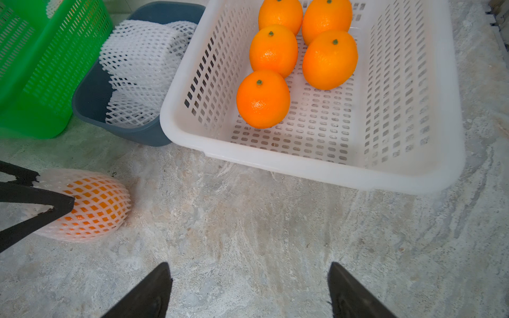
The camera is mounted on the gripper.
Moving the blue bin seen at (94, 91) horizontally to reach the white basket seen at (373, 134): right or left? right
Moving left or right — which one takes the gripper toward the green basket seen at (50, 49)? left
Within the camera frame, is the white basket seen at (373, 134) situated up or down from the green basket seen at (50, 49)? down
